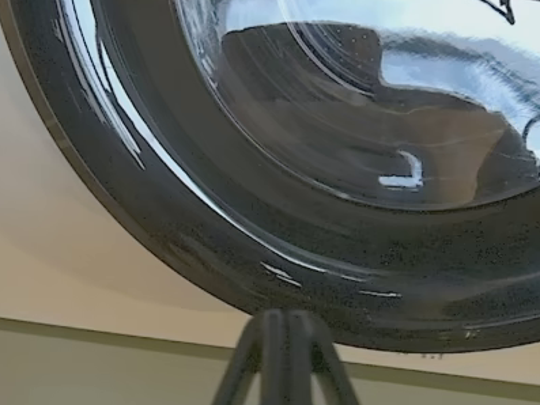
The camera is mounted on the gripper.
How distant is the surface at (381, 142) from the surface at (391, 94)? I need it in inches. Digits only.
1.2
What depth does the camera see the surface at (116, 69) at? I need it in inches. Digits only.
16.0
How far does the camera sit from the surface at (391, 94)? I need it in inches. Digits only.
15.8
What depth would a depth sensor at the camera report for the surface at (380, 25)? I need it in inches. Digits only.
15.3
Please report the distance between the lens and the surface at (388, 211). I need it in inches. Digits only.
16.5
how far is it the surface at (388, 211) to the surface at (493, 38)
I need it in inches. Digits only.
4.7
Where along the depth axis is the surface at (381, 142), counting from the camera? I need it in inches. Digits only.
16.2
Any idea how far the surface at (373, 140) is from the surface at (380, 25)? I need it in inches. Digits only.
2.7
